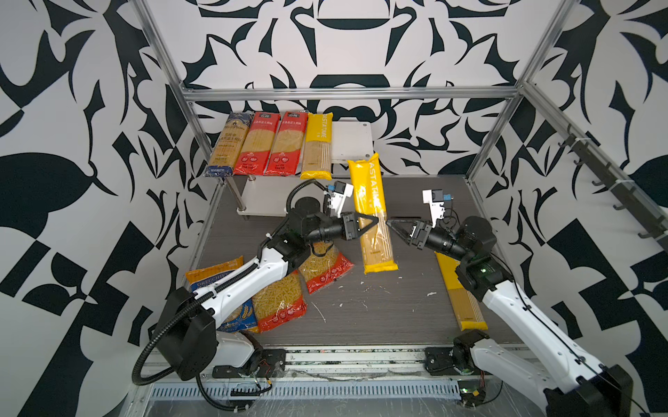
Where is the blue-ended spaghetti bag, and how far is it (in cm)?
(227, 147), 80.1 cm
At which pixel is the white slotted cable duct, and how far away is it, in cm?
(430, 389), 72.0 cm
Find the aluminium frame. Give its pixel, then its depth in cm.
(193, 93), 94.6 cm
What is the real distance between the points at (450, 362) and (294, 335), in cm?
45.8
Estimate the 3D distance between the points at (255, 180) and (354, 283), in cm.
60.3
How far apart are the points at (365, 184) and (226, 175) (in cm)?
39.3
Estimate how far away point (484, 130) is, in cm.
110.6
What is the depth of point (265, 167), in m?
0.766
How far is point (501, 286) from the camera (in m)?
0.524
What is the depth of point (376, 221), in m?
0.679
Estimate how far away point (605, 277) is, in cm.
65.9
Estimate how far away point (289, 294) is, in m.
0.849
